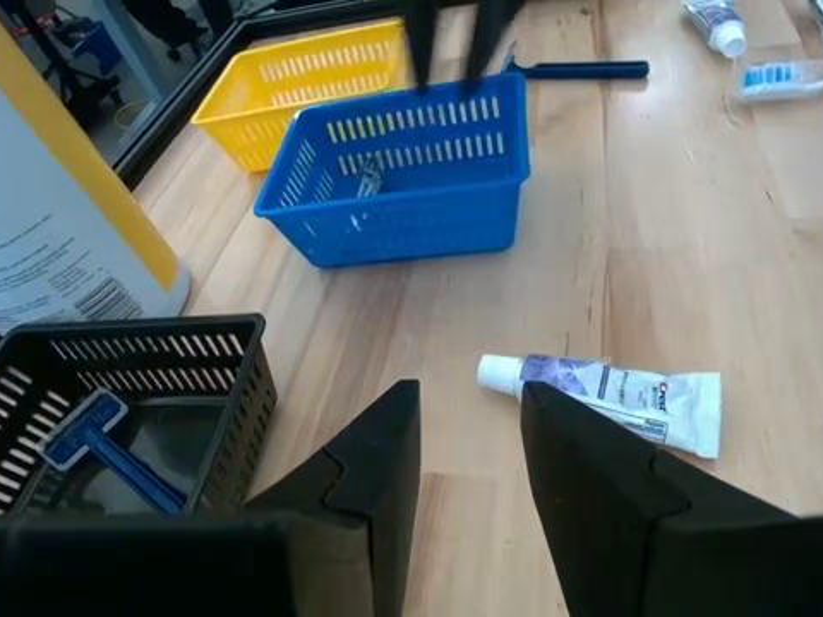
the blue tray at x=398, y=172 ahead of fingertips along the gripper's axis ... 30.5 cm
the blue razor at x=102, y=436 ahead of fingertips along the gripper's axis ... 14.5 cm
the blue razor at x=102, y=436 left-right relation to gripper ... Left
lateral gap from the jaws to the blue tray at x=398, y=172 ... 2.8 cm left
